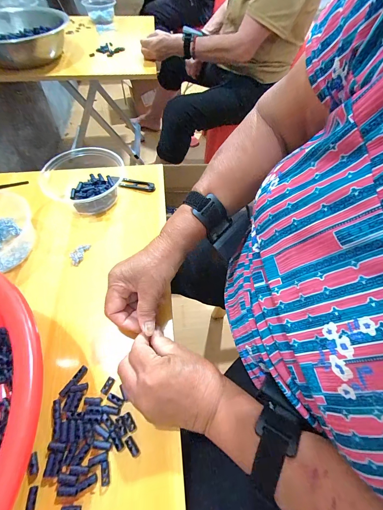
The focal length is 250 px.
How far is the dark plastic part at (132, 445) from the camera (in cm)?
25.9
